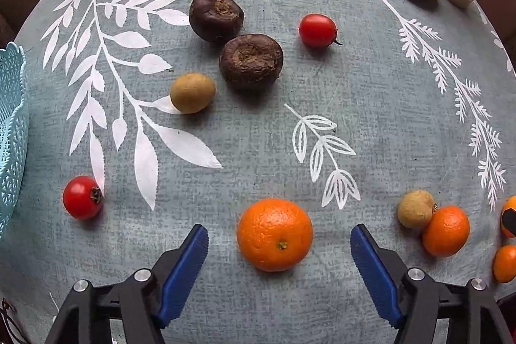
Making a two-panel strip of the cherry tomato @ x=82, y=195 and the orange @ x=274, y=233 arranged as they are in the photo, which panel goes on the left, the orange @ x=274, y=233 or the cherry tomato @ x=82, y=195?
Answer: The cherry tomato
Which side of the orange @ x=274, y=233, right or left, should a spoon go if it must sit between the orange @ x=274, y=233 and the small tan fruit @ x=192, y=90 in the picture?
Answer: Left
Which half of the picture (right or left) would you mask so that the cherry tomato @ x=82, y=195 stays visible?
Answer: Right
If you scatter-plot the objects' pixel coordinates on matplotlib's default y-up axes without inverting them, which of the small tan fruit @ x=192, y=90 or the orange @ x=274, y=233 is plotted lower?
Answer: The small tan fruit
